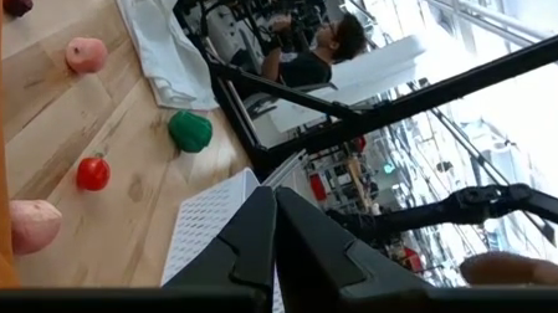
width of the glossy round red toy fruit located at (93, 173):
1 inch
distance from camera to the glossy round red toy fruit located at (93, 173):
12 inches
